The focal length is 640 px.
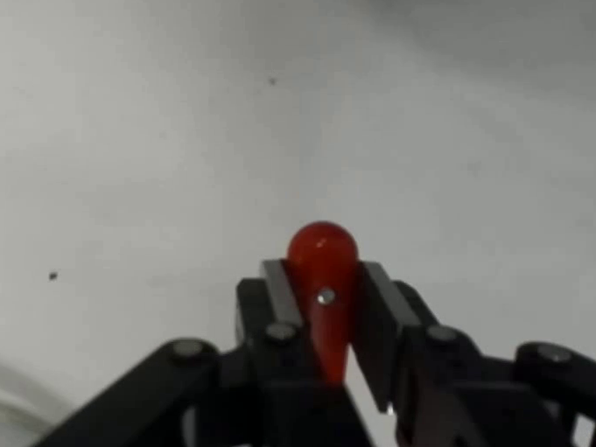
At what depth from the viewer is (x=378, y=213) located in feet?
0.80

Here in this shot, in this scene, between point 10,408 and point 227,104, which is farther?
point 10,408

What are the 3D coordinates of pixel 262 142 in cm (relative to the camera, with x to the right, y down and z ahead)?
(-1.3, -2.9, 23.2)

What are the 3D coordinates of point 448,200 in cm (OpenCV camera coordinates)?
(5.3, -0.8, 24.3)

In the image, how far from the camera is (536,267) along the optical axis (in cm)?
25.2

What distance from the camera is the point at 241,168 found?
9.26 inches

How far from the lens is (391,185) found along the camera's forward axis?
240 millimetres

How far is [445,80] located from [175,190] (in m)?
0.10

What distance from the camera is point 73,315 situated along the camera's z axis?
0.828 feet

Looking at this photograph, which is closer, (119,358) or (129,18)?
(129,18)

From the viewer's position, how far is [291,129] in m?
0.23

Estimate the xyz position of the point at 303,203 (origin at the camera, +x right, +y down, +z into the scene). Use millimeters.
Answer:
(2, -7, 241)

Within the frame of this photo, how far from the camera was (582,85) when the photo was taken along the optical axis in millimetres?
231

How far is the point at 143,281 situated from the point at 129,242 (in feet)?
0.06

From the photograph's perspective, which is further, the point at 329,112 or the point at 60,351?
the point at 60,351

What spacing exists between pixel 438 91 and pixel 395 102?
15mm

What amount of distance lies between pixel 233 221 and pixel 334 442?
6.14 inches

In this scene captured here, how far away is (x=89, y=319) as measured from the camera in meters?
0.25

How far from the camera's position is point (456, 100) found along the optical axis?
23.1cm

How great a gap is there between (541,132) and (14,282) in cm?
20.4

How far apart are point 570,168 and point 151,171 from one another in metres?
0.15
